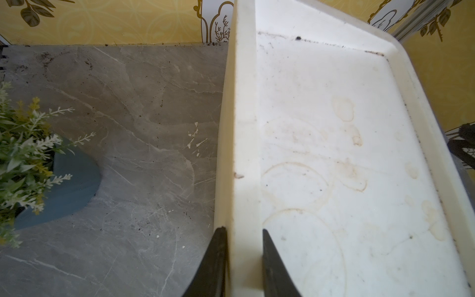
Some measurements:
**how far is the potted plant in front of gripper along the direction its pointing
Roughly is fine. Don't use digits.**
ninety-two millimetres

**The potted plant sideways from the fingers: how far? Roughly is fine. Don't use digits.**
two hundred sixteen millimetres to the left

